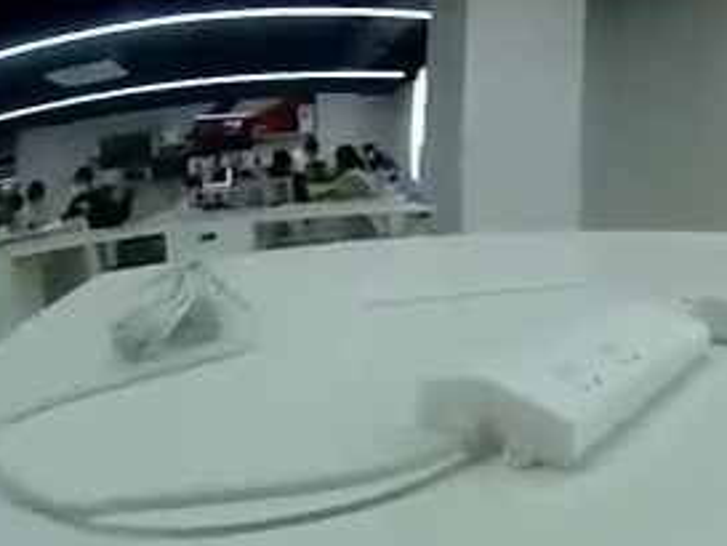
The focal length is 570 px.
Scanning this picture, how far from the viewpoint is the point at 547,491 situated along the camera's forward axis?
0.20 meters

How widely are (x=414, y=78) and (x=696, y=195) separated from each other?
3481 millimetres

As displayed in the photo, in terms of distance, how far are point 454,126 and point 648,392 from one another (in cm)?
276.9

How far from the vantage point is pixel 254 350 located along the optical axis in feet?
1.46

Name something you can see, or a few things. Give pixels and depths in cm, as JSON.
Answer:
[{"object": "white power strip", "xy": [565, 384], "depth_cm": 25.3}]

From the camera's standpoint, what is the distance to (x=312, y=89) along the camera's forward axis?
5647 millimetres

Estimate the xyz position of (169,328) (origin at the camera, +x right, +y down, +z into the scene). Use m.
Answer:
(-0.166, 0.041, 0.455)

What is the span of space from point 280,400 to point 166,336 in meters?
0.17

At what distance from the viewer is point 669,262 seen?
762 millimetres

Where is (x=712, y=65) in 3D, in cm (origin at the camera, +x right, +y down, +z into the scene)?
(187.2, -127.5, 262.1)

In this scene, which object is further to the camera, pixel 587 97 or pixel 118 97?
pixel 118 97

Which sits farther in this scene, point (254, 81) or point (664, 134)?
point (254, 81)

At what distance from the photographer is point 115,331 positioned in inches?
17.57

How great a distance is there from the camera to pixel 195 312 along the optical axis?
47.6 cm

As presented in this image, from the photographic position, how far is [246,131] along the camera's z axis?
5065mm

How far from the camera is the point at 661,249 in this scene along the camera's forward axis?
914mm

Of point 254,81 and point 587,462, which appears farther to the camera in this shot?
point 254,81

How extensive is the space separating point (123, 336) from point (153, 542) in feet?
0.92
